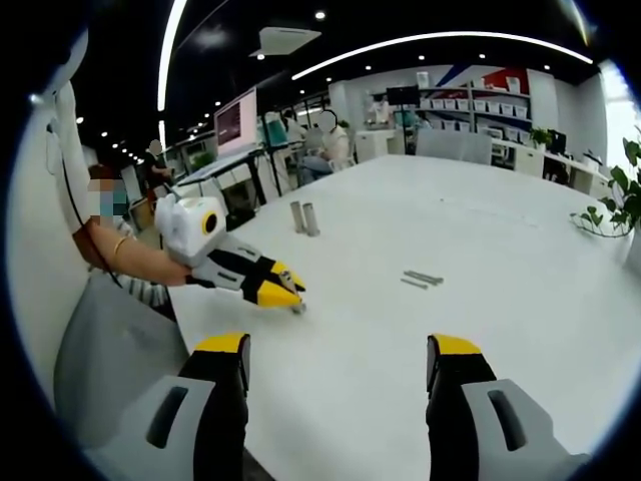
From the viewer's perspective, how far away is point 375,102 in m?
4.426

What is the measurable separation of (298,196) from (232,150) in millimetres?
400

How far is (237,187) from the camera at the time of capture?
7.669 feet

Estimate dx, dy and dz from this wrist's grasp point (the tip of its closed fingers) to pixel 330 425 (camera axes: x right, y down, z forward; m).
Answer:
(-0.005, 0.093, 0.007)

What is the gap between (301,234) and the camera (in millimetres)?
436

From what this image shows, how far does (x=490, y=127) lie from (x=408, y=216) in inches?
199.72

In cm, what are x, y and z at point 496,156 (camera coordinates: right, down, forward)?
(331.3, -175.6, 303.1)

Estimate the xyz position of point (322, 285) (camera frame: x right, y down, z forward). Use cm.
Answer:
(-1.3, 5.7, 29.6)

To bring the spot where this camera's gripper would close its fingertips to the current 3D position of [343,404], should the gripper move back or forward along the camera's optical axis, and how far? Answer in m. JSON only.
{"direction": "forward", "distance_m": 0.024}

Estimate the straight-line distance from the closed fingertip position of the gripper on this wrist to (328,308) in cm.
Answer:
13.3

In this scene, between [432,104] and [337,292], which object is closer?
[337,292]

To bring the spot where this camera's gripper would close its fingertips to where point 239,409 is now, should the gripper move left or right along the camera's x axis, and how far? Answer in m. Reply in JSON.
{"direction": "left", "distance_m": 0.042}

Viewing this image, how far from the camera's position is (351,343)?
0.208m

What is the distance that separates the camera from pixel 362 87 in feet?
16.035

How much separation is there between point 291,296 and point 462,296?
209 millimetres

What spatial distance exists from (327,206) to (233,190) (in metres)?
2.203

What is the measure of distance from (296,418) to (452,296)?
22.3cm

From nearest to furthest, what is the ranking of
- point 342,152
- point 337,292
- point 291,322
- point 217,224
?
point 217,224
point 291,322
point 337,292
point 342,152

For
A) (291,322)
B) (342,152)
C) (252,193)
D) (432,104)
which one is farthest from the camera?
(432,104)

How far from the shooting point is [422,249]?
0.326 m

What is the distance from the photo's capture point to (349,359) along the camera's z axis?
191 millimetres

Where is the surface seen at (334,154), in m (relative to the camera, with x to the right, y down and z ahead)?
(0.031, -0.948, 2.115)

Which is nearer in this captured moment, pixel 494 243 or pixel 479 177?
pixel 494 243

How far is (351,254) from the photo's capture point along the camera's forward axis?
0.349 m

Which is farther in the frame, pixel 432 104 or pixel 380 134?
pixel 432 104

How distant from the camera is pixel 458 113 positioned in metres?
3.649

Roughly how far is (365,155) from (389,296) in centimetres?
348.2
